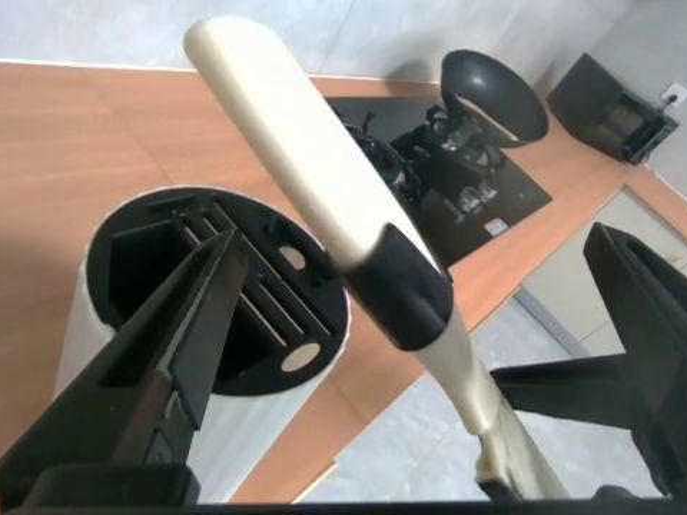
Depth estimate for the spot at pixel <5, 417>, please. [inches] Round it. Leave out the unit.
14
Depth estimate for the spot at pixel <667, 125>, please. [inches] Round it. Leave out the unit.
59
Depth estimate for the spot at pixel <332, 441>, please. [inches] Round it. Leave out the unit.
18
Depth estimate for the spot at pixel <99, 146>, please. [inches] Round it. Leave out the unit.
22
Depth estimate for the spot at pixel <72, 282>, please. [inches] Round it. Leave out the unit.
17
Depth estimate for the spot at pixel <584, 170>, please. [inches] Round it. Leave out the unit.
55
